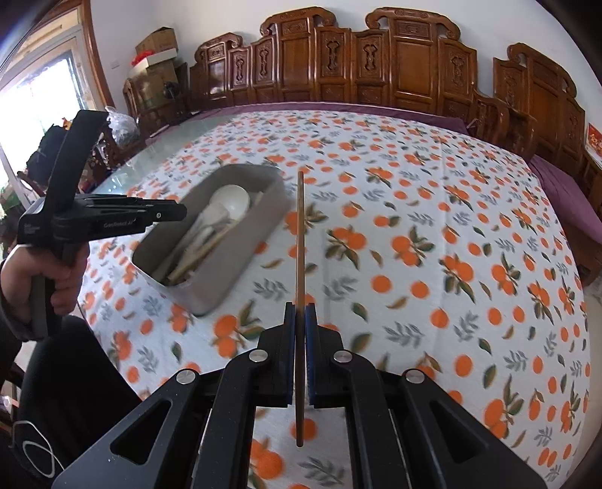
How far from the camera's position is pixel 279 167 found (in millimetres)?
406

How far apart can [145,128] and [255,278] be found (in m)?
1.905

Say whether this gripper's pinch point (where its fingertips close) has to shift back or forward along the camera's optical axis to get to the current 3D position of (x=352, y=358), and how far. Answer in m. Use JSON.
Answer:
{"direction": "back", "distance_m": 0.053}

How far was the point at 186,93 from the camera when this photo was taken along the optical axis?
1516mm

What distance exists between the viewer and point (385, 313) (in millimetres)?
203

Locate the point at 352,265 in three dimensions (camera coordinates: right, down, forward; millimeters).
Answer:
(57, 12, 245)

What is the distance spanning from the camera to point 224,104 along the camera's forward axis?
1.471m

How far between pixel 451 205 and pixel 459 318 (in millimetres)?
185

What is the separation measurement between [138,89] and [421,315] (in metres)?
2.311

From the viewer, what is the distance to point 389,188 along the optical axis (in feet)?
1.068

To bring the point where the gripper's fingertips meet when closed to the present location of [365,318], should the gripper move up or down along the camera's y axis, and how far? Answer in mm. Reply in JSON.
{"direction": "down", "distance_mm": 23}

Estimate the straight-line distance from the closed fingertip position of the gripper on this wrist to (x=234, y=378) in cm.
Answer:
6.7

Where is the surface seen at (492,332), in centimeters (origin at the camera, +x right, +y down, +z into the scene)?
(19.5, 8.0, 16.4)

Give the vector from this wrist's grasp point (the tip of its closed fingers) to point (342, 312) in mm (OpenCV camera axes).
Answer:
(39, 19, 82)

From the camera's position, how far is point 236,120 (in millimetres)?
704

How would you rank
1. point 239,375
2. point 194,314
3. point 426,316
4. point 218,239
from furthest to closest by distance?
1. point 218,239
2. point 194,314
3. point 426,316
4. point 239,375

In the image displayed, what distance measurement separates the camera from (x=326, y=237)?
0.907 ft

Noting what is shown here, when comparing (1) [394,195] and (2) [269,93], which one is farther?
(2) [269,93]

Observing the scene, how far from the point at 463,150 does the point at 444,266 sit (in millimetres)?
393

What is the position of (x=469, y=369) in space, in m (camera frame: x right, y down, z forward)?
(0.155, 0.105, 0.149)

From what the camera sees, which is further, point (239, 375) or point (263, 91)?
point (263, 91)

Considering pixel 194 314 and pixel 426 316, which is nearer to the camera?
pixel 426 316

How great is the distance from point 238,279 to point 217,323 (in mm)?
56

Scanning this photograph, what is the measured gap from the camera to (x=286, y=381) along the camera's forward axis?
70 millimetres

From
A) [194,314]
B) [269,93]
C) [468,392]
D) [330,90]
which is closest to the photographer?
[468,392]

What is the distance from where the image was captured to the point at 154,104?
1339 millimetres

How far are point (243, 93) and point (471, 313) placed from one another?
178.4 cm
